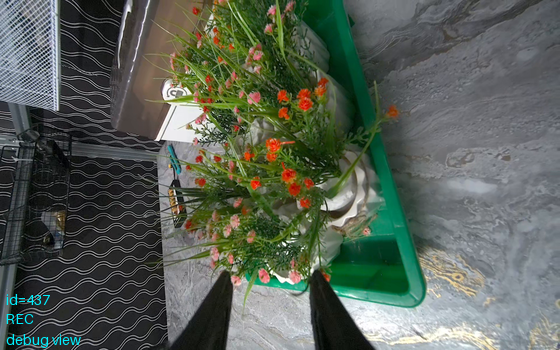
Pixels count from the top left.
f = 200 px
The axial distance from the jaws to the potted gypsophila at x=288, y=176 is 6.1 cm.
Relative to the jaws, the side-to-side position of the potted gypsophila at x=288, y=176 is 1.0 cm right.
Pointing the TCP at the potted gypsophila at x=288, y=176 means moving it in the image up.
